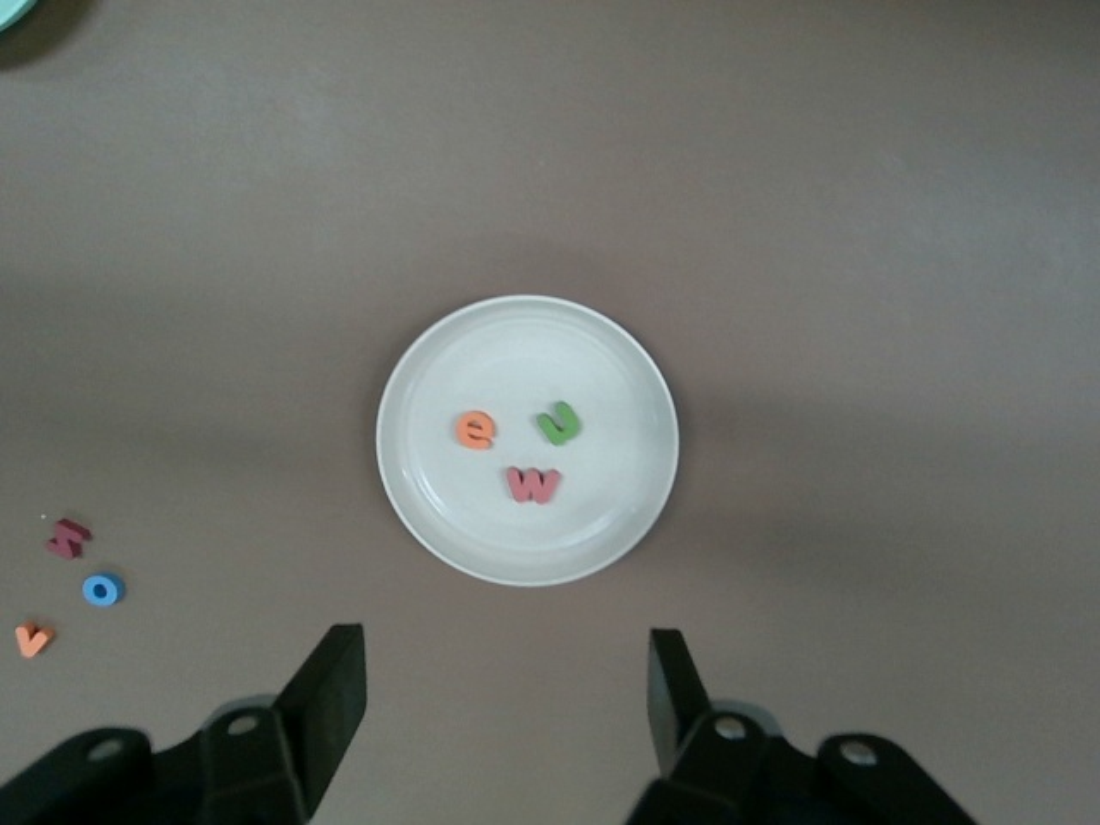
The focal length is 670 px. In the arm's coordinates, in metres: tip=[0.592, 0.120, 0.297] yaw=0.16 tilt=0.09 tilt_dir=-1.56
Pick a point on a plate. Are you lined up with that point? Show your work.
Plate: pixel (516, 361)
Where the gripper would land: (540, 413)
Offset right in the image ~ -0.015 m
Offset up in the image ~ 0.035 m
Image right, in the arm's axes = (cos(yaw), sin(yaw)) = (cos(0.16), sin(0.16)) = (0.987, 0.159)
Image up, in the arm's axes = (-sin(yaw), cos(yaw)) = (-0.159, 0.987)
Move = offset right * image right + offset up * image up = -0.015 * (0.987, 0.159) + 0.035 * (-0.159, 0.987) = (-0.020, 0.032) m
Target = tip + move = (0.592, 0.120) + (-0.020, 0.032) = (0.572, 0.152) m
Distance to move = sqrt((-0.020)**2 + 0.032**2) = 0.038 m
Lined up (within 0.02 m)? 0.038 >= 0.02, so no
